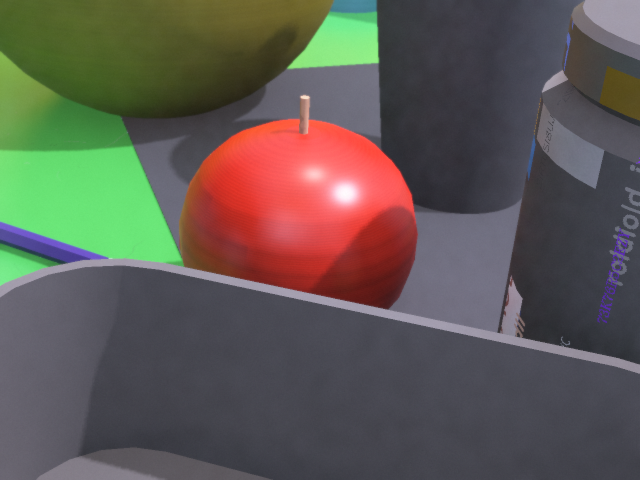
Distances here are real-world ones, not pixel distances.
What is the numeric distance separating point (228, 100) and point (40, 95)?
0.321 ft

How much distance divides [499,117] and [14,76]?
25.9 centimetres

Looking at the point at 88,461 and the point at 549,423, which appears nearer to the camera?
the point at 549,423

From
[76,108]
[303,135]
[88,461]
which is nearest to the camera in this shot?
[88,461]

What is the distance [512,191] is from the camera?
34.7cm

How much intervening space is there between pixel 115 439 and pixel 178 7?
184 mm

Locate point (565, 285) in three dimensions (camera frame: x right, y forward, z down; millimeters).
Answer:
(53, 192, 10)

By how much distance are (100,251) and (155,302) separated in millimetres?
117

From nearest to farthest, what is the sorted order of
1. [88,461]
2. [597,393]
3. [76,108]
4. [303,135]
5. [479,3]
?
1. [597,393]
2. [88,461]
3. [303,135]
4. [479,3]
5. [76,108]

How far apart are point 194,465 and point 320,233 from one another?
2.55 inches

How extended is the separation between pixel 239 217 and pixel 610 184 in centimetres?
9.5

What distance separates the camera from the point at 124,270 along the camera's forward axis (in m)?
0.195

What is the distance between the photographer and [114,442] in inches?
8.57

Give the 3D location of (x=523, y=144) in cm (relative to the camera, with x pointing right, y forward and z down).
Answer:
(7.6, 33.4, -3.6)

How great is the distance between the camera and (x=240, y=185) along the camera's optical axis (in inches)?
9.12

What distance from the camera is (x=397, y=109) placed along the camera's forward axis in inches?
13.20

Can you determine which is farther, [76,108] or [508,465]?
[76,108]

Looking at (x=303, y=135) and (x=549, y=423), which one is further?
(x=303, y=135)

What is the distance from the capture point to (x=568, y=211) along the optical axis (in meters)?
0.186

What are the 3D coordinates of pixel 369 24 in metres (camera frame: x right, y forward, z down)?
(0.032, 0.570, -0.138)

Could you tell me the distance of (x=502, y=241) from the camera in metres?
0.328

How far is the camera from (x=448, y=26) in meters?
0.304

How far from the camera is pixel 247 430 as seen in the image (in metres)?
0.208
